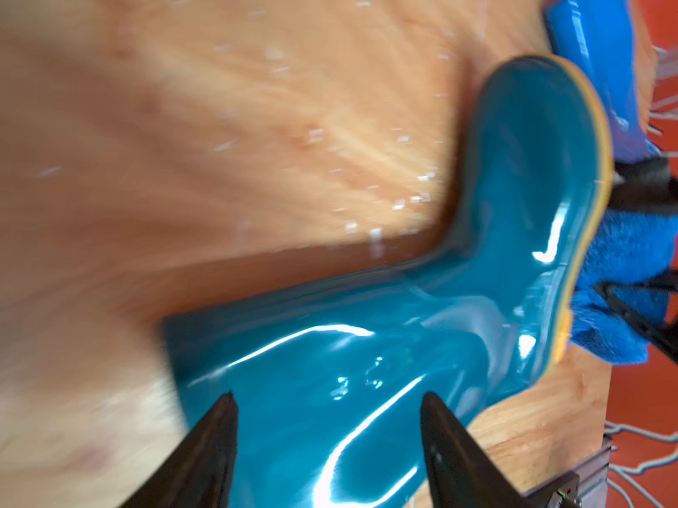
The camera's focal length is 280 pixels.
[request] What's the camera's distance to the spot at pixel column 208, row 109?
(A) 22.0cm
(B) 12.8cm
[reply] B
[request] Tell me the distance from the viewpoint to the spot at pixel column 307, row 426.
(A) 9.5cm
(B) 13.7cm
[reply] B
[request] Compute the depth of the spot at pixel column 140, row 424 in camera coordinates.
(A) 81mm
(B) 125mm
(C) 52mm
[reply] B
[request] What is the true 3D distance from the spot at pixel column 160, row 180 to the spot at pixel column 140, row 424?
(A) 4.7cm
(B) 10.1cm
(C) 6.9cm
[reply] B
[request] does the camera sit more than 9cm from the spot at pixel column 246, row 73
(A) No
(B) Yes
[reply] B
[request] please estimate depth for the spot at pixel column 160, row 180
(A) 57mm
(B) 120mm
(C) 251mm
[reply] B
